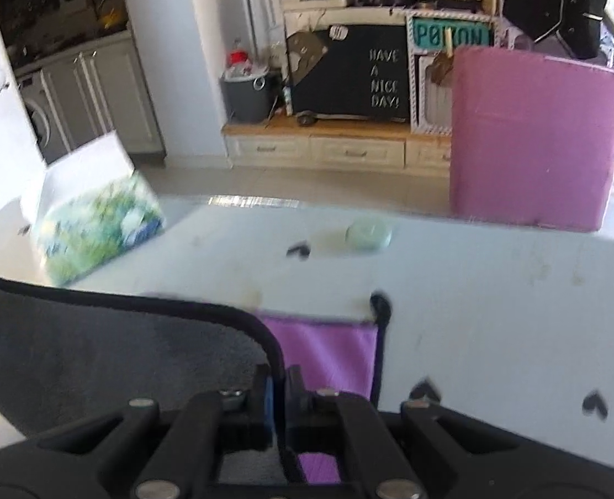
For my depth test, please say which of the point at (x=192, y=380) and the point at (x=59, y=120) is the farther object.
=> I'd go with the point at (x=59, y=120).
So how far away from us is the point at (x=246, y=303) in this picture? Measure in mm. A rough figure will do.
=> Around 414 millimeters.
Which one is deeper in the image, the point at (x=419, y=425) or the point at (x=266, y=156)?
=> It's the point at (x=266, y=156).
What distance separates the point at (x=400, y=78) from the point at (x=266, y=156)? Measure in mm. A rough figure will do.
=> Around 835 millimeters, point to point.
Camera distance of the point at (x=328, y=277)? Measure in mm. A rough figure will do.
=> 432 millimeters or so.
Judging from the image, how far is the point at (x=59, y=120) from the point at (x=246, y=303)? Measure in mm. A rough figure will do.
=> 2831 millimeters or so.
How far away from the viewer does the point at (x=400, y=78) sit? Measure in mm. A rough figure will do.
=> The point at (x=400, y=78) sits about 1770 millimeters away.
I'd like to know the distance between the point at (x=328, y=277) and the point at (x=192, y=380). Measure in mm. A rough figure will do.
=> I'd say 286 millimeters.
